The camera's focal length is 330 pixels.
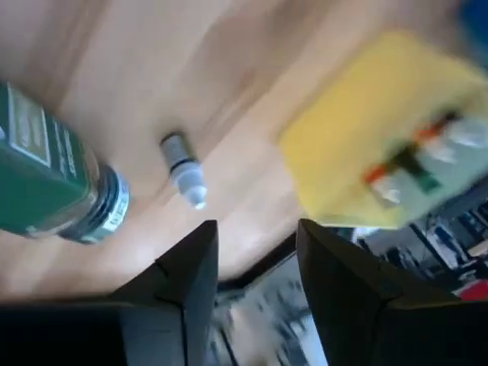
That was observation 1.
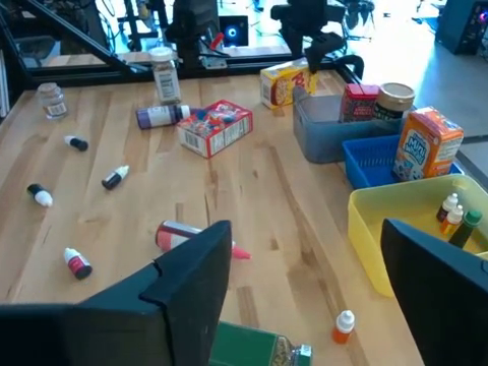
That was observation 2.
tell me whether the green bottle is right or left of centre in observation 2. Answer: Right.
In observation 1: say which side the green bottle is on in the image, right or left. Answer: Left.
